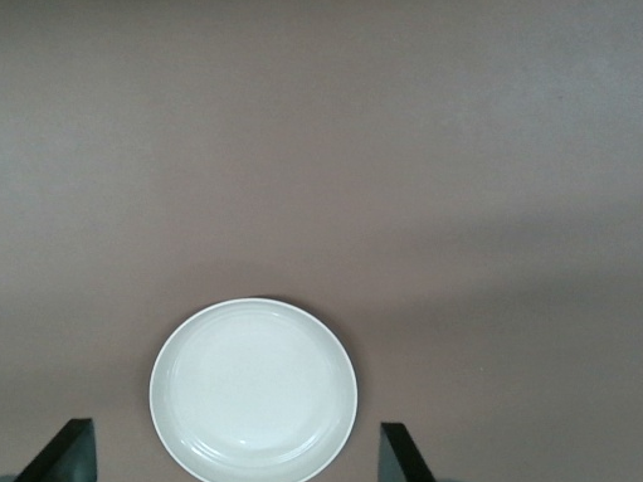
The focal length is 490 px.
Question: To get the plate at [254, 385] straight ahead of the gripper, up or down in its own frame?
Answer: down

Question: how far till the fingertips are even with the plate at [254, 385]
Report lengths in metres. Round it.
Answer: 0.30

